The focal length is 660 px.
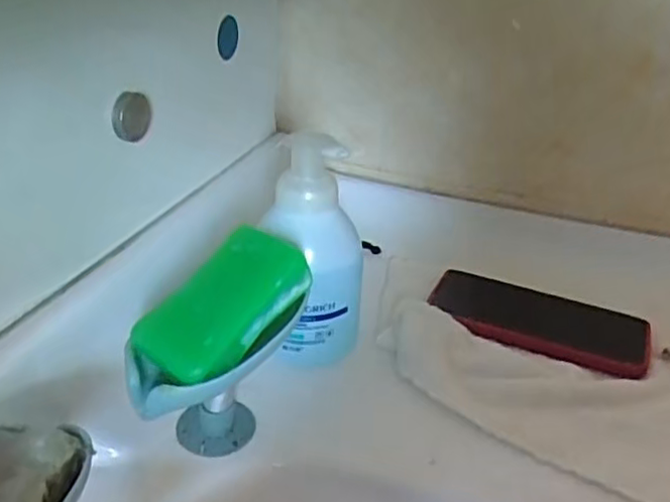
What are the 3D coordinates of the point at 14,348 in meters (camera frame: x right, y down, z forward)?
(-0.183, 0.056, 0.378)

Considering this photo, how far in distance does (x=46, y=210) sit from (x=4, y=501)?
426 millimetres

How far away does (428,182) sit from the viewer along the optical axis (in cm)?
68.6

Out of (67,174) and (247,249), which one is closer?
(247,249)

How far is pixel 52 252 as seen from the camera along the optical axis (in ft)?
2.225

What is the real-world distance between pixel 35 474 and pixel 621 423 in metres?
0.358

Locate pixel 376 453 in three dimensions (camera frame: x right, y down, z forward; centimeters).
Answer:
(2.7, 13.2, 43.2)

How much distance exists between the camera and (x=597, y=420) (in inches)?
17.57

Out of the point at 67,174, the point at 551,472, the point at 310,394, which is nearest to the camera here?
the point at 551,472

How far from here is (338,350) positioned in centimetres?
48.7

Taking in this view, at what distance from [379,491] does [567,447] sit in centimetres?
12.5

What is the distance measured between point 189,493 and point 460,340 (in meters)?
0.223

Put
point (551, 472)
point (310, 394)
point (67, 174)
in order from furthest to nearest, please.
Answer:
point (67, 174), point (310, 394), point (551, 472)

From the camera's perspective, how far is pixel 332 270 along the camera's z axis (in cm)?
45.2

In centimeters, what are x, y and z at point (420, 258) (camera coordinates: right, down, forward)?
(8.4, 0.7, 65.2)

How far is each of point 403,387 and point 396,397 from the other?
1.0cm

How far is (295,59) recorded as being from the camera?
2.336ft

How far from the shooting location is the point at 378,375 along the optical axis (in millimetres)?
484

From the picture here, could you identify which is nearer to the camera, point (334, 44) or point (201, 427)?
point (201, 427)

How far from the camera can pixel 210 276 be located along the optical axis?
16.25 inches

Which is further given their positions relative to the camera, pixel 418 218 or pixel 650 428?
pixel 418 218

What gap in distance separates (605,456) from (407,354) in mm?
149

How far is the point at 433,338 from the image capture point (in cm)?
50.4
